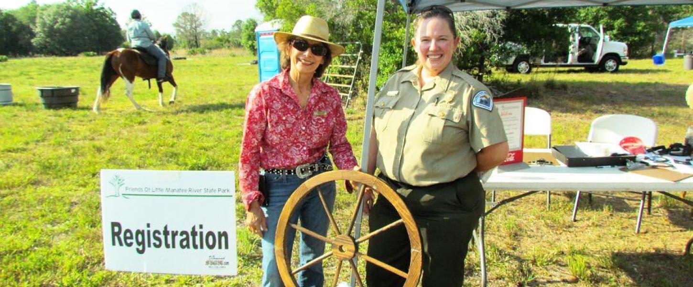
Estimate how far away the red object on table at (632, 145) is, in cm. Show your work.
Edge pixels: (622, 138), (645, 153)
Real size ≈ 20.5 cm
Size in the image = sqrt((645 - 622)^2 + (153 - 138)^2) = 27 px
Focal length ≈ 450 px
Depth = focal length * real size / size in the image = 450 * 20.5 / 27 = 341.7 cm
